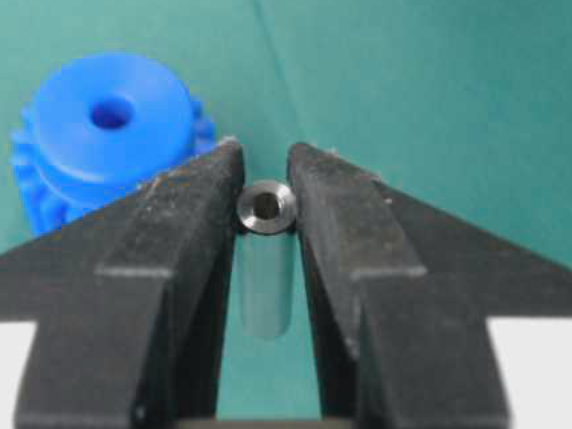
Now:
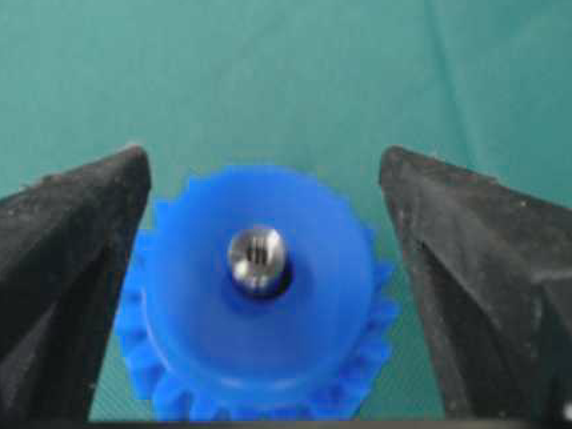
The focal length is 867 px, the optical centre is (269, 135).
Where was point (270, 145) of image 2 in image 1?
hidden
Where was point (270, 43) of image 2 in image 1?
[128, 4]
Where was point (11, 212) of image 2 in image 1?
on the gripper
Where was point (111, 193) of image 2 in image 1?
on the gripper
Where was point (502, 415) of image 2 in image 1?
on the gripper
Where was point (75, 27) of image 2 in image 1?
out of view
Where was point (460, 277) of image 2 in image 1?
on the gripper
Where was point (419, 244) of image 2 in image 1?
on the gripper
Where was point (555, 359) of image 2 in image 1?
on the gripper
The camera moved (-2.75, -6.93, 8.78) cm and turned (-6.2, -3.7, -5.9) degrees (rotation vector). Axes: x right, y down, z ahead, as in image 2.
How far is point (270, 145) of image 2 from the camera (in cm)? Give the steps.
In image 1: hidden, so can't triangulate
Depth ≈ 25.0 cm
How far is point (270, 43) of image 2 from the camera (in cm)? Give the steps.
In image 1: (128, 4)
Lens distortion: small
Corrected for the turn = (128, 4) rotated by (6.2, 3.7, 5.9) degrees = (202, -104)
Parallax in y = -104 - 43 = -147 px
Pixels from centre = -104 - 135 = -239 px
Depth = (focal length · move down - pixels from centre · move ahead) / parallax = (867 · (-6.93) - (-239) · 8.78) / (-147) = (-6008.31 - (-2098.42)) / (-147) = -3909.89 / (-147) = 26.6 cm
